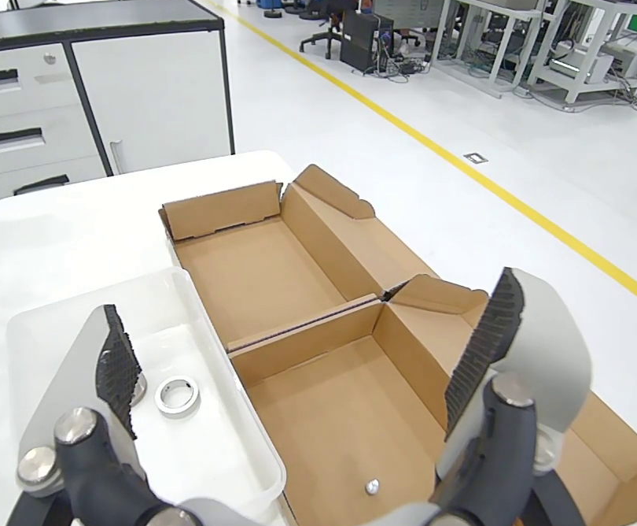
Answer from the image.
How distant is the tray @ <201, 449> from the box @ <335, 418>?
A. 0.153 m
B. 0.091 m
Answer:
A
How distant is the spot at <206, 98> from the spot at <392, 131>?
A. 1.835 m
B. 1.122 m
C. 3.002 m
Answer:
A
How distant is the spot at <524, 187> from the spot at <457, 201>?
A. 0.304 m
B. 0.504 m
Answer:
B
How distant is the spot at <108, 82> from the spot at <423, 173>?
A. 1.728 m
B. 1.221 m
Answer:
A
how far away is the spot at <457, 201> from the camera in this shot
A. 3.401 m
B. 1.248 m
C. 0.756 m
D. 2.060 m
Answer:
D
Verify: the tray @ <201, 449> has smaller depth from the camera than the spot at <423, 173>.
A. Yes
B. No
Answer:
A
